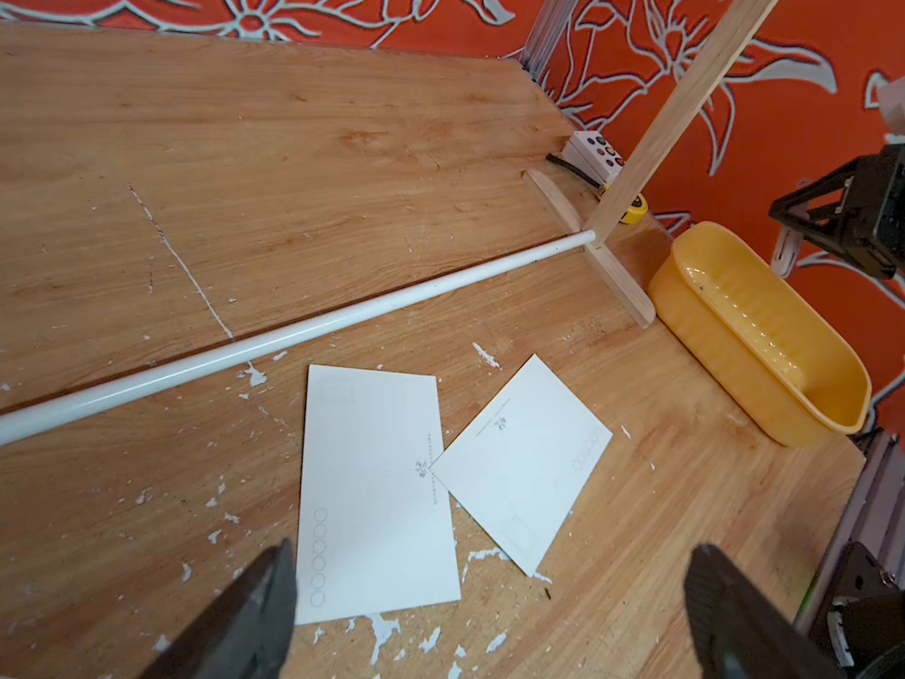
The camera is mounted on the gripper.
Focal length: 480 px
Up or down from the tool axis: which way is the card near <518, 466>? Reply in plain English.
You'd move down.

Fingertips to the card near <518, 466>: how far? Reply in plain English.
Distance is 27.6 cm.

